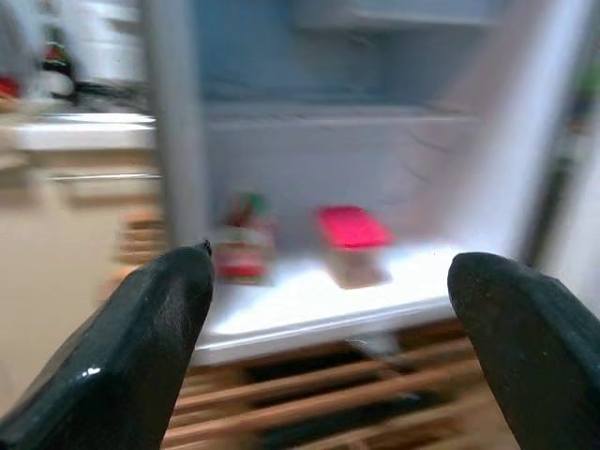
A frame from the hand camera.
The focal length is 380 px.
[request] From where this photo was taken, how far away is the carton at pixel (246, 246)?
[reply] That's 43.7 centimetres.
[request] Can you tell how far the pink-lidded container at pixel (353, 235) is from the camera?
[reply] About 43.1 centimetres.
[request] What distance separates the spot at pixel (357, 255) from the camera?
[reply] Its depth is about 43.1 centimetres.
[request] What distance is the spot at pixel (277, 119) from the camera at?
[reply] About 41.9 centimetres.
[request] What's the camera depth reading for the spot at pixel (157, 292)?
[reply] That's 7.0 centimetres.
